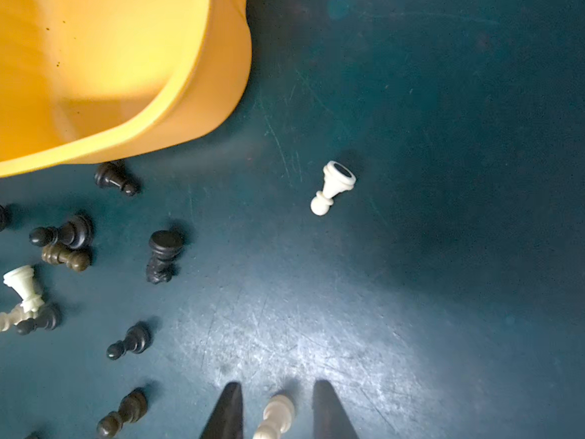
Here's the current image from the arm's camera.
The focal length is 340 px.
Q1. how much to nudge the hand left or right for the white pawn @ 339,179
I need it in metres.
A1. right 0.03 m

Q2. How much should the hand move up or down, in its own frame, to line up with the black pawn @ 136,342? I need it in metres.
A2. down 0.07 m

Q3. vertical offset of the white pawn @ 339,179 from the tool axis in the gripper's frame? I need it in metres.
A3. up 0.03 m

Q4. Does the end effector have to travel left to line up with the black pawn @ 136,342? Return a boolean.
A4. true

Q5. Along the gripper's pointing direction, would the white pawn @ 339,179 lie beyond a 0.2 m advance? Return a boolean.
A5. false

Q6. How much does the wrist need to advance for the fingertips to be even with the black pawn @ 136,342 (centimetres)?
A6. 9 cm

